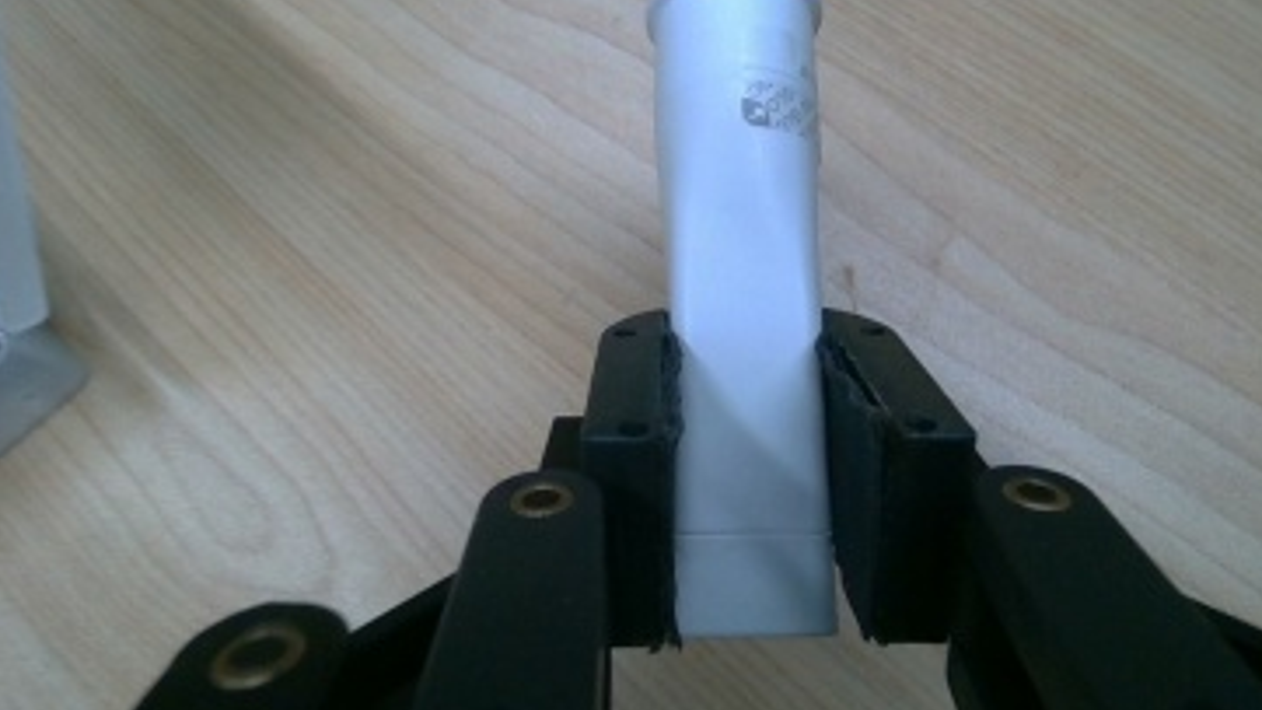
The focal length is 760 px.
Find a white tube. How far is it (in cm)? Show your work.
Pixel: (735, 8)
Edge pixels: (672, 299), (815, 295)
Size in pixels = √((815 − 672)² + (299 − 295)²) = 143 px
True size ≈ 1.7 cm
Depth = focal length × true size / size in pixels = 760 × 1.7 / 143 = 9.0 cm
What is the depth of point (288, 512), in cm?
13.2
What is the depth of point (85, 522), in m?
0.13
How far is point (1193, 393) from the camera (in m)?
0.14
